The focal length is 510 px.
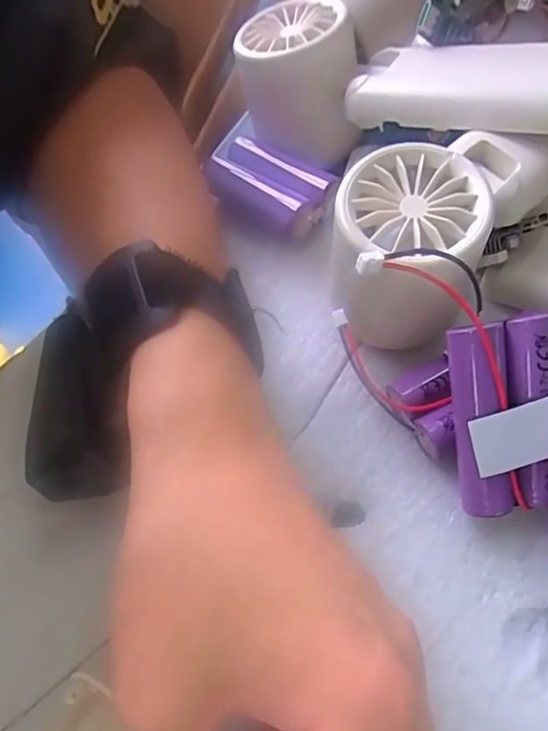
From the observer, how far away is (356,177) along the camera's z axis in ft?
0.647

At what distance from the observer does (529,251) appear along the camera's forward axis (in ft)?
0.755

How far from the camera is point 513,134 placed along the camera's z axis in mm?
215

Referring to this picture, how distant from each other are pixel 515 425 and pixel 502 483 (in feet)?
0.068

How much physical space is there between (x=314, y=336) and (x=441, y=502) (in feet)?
0.297

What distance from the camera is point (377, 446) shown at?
20.3 cm

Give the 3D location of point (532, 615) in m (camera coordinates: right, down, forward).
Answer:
(0.093, 0.090, 0.164)

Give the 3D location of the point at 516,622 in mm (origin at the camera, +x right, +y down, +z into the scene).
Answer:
(87, 92, 164)

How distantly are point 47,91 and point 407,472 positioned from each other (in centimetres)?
21.3

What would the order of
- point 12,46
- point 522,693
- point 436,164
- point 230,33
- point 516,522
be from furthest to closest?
point 230,33 → point 12,46 → point 436,164 → point 516,522 → point 522,693

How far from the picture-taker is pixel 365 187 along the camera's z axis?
7.70 inches

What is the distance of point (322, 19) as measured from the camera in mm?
266

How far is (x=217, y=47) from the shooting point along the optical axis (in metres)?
0.757

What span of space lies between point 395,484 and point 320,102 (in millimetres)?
196

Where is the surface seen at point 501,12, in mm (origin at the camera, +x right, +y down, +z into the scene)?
(105, -153, 266)

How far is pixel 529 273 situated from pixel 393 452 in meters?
0.097

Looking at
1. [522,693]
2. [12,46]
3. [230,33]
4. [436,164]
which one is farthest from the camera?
[230,33]

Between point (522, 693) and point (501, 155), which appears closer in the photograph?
point (522, 693)

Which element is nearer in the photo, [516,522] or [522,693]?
[522,693]

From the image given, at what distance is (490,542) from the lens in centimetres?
17.8

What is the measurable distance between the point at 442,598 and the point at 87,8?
257 mm

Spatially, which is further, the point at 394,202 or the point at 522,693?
the point at 394,202

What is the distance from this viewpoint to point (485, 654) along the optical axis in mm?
158
